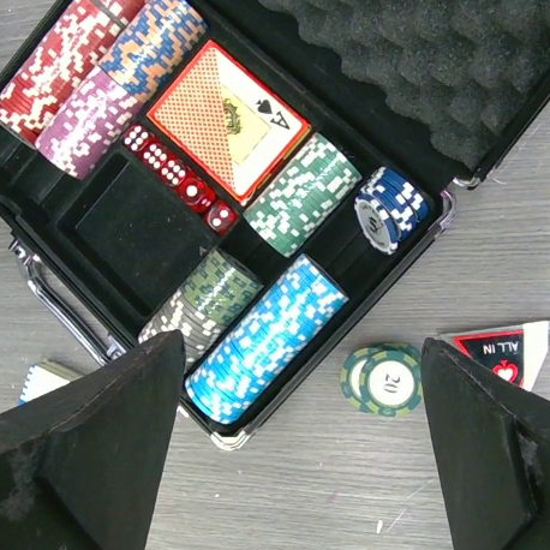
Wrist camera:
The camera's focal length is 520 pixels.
Question: Along the approach axis only, how far from the fingertips to the case at pixel <420, 78>?
(A) 6.7in (B) 4.5in
Answer: A

Question: Which side would I find the case at pixel <420, 78> on relative to my fingers, left or right?
(A) left (B) right
Answer: B

